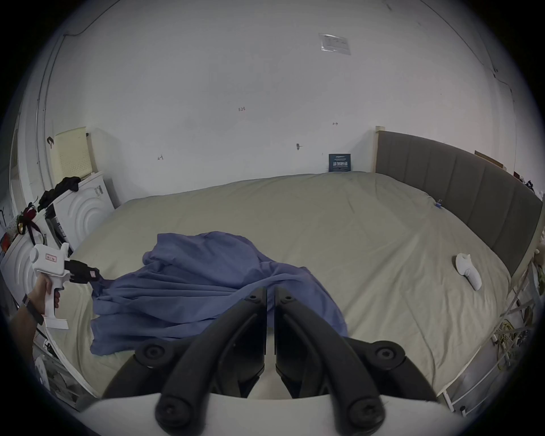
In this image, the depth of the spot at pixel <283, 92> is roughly 0.82 metres.
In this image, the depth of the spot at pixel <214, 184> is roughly 1.08 metres.
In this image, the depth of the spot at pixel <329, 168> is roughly 1.09 metres.
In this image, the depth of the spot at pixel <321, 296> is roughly 0.27 metres.
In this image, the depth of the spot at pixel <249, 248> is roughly 0.37 metres.
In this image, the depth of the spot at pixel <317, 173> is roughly 1.10 metres.
